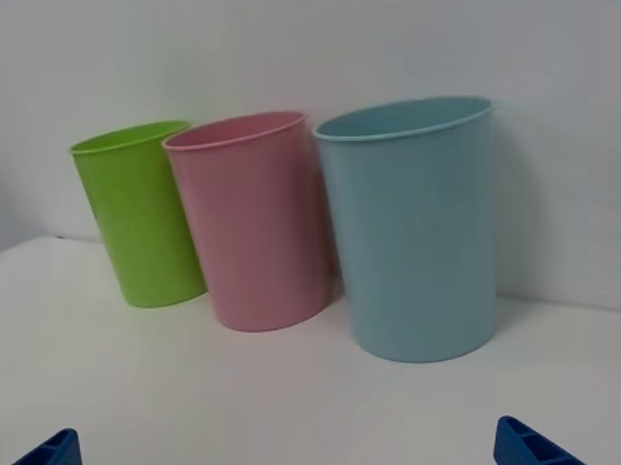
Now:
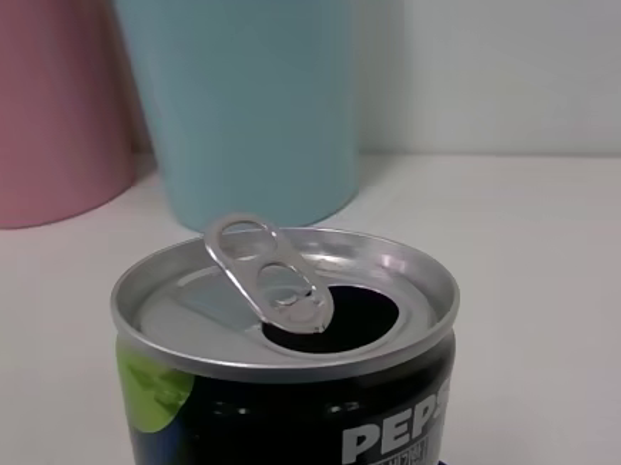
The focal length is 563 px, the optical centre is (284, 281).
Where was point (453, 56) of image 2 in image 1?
[581, 234]
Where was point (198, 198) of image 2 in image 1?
[372, 330]
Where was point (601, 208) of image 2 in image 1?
out of view
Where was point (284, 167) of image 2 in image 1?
[433, 317]
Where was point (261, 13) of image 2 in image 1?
[422, 224]
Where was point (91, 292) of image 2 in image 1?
[296, 388]
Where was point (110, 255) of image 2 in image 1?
[309, 362]
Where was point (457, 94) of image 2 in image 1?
[586, 262]
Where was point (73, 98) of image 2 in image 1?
[296, 249]
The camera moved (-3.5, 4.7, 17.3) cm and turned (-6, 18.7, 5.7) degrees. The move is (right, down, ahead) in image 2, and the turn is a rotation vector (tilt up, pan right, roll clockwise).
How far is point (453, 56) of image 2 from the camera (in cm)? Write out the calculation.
In image 1: (581, 234)
Lens distortion: small
Without the rotation = (581, 234) rotated by (6, -18.7, -5.7) degrees = (369, 163)
Parallax in y = 163 − 56 = 107 px
Pixels from centre = 163 − 281 = -118 px
Depth = (focal length × move down − pixels from centre × move ahead) ÷ parallax = (563 × 4.7 − (-118) × 17.3) ÷ 107 = (2646.1 − (-2041.4)) ÷ 107 = 4687.5 ÷ 107 = 43.8 cm
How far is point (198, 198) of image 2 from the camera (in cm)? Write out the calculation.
In image 1: (372, 330)
Lens distortion: small
Without the rotation = (372, 330) rotated by (6, -18.7, -5.7) degrees = (188, 271)
Parallax in y = 271 − 198 = 73 px
Pixels from centre = 271 − 281 = -10 px
Depth = (focal length × move down − pixels from centre × move ahead) ÷ parallax = (563 × 4.7 − (-10) × 17.3) ÷ 73 = (2646.1 − (-173)) ÷ 73 = 2819.1 ÷ 73 = 38.6 cm
